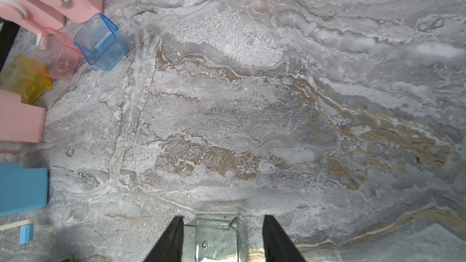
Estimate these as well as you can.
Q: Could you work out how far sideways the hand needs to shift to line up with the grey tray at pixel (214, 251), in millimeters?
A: 11 millimeters to the left.
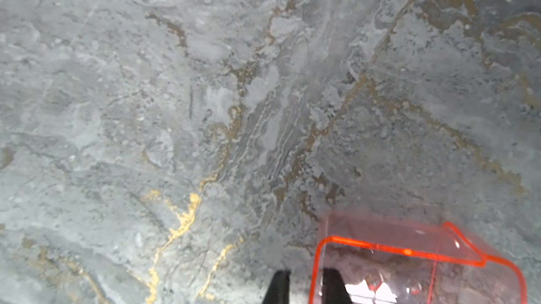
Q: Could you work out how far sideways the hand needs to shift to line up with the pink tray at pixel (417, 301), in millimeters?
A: 41 millimeters to the right.
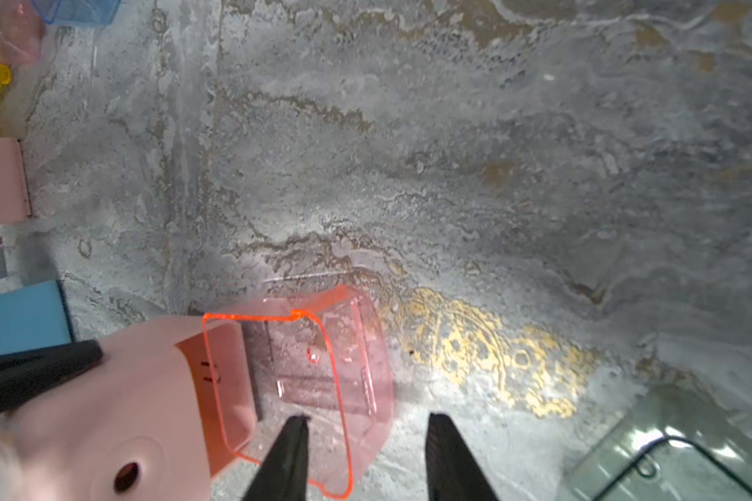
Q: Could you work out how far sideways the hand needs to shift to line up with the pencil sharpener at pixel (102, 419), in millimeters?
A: 83 millimeters to the left.
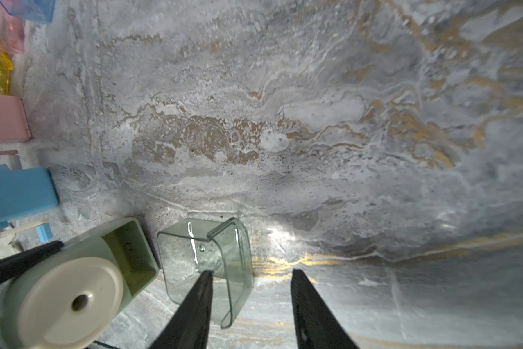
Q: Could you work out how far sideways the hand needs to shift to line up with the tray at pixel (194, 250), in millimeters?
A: 49 millimeters to the left.
